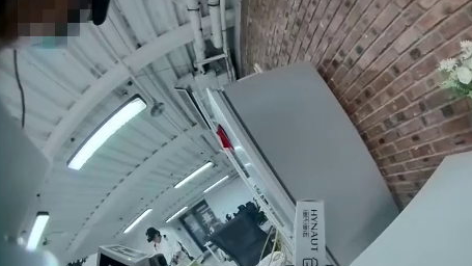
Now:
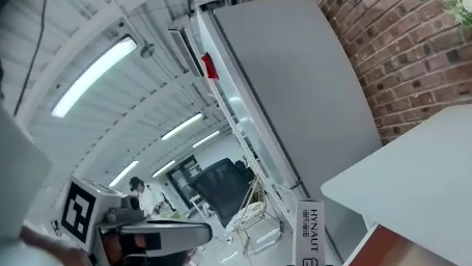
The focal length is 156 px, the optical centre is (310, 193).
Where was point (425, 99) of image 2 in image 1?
[425, 150]
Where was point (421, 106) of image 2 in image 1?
[422, 156]
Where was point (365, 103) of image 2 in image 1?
[369, 155]
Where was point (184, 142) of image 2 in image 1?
[195, 188]
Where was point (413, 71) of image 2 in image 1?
[411, 126]
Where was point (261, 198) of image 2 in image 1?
[280, 248]
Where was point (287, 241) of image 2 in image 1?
out of view
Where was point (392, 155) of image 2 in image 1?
[404, 232]
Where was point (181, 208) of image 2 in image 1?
[195, 253]
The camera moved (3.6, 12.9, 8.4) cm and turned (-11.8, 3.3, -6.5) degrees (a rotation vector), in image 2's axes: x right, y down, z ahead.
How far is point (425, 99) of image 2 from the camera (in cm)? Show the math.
Match in image 1: (425, 150)
Lens distortion: too large to triangulate
Estimated depth ~ 50.1 cm
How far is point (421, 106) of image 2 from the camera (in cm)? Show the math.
Match in image 1: (422, 156)
Lens distortion: too large to triangulate
Estimated depth ~ 53.8 cm
